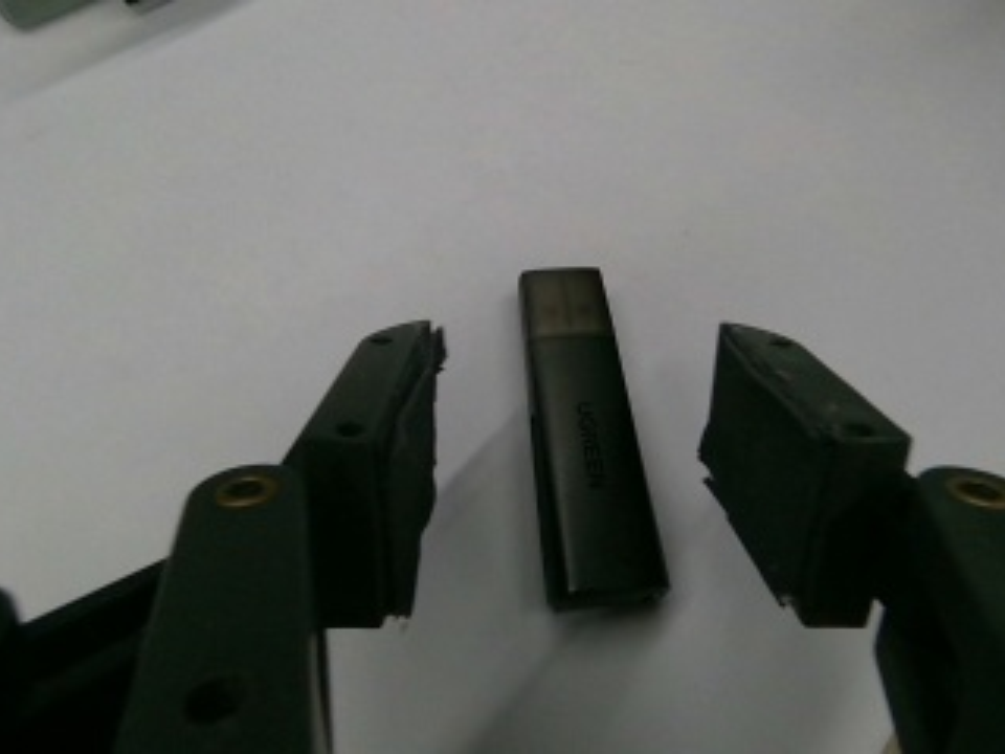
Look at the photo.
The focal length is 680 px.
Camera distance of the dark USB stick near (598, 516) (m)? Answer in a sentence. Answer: The z-distance from the camera to the dark USB stick near (598, 516) is 0.105 metres.
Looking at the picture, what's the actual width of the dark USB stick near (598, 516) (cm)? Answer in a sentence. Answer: Side to side, the width of the dark USB stick near (598, 516) is about 1.6 centimetres.
